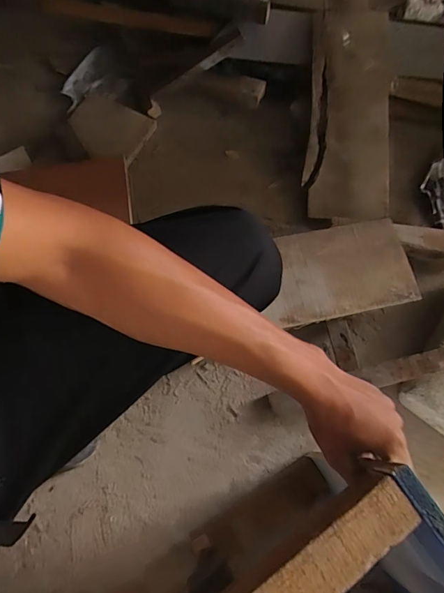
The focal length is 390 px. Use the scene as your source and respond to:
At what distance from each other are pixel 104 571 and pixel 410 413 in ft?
1.638

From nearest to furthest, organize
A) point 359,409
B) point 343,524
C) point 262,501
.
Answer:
point 343,524 → point 359,409 → point 262,501

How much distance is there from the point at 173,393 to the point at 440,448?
414mm

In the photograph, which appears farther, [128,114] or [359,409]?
[128,114]

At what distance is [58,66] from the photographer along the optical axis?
79.7cm

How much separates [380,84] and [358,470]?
0.715 meters

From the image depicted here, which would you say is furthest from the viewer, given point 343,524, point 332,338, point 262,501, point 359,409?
point 332,338

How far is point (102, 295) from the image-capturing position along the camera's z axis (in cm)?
27.5

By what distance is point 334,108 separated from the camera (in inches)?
29.04

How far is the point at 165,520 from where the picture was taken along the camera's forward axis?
554mm

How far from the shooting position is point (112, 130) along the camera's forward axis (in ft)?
2.421

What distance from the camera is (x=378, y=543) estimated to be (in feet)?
0.965

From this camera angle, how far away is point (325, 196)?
2.330ft

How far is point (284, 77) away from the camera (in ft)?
2.532

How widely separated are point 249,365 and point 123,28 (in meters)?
0.801

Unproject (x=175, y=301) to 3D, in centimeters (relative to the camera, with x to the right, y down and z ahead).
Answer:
(-3.4, 0.4, 29.2)

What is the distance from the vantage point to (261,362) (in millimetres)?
326

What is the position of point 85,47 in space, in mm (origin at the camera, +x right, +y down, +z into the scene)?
(-287, -522, 827)

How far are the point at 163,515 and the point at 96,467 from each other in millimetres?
119

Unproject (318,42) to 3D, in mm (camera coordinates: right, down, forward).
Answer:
(186, -489, 758)

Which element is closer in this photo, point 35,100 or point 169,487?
point 169,487

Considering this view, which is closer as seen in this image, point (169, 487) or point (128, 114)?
point (169, 487)

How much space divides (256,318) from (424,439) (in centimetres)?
43.9
